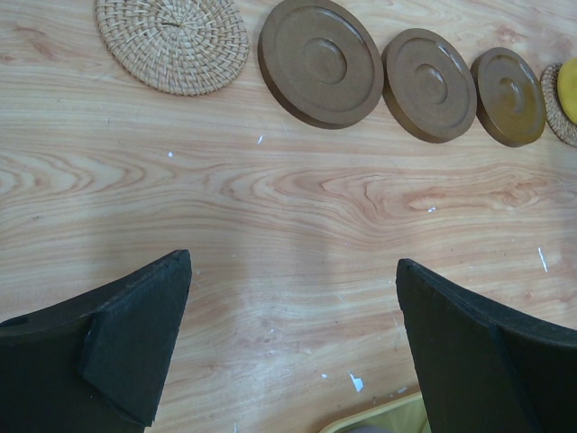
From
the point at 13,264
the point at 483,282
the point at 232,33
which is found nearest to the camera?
the point at 13,264

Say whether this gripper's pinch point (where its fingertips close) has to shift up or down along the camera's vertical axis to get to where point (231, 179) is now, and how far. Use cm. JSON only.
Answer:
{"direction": "up", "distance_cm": 4.6}

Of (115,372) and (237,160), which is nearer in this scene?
(115,372)

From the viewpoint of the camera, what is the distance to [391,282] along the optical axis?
0.928 feet

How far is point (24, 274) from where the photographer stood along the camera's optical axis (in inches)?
7.35

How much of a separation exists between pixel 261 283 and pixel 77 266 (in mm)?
110

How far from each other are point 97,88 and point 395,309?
0.262 metres

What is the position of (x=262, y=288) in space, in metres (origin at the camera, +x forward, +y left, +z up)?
(0.239, 0.021, -0.046)

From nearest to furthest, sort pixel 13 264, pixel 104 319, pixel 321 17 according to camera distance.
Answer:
pixel 104 319 → pixel 13 264 → pixel 321 17

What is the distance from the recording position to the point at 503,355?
7.3 cm

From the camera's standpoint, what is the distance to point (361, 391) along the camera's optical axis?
257mm

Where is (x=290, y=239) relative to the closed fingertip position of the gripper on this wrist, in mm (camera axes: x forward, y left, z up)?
(104, 2, 4)

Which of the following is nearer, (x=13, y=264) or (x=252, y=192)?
(x=13, y=264)

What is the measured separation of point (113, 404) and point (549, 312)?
411mm

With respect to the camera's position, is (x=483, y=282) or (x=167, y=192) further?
(x=483, y=282)

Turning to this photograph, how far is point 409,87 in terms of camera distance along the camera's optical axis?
1.028 ft

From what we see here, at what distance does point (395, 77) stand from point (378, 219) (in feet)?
0.419

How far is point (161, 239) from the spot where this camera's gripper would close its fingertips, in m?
0.107

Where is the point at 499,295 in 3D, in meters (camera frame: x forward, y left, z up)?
(0.330, -0.194, -0.072)

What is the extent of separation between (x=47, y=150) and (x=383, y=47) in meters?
0.281

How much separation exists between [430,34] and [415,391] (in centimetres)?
32.0

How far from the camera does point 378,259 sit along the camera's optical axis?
281mm

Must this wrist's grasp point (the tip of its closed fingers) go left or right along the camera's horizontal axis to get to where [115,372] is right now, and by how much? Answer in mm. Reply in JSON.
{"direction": "left", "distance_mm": 45}

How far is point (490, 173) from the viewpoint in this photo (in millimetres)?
353

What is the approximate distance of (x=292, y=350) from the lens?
9.47 inches

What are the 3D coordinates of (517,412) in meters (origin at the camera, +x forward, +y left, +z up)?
(0.069, -0.044, -0.038)

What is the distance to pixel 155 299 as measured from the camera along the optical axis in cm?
11.3
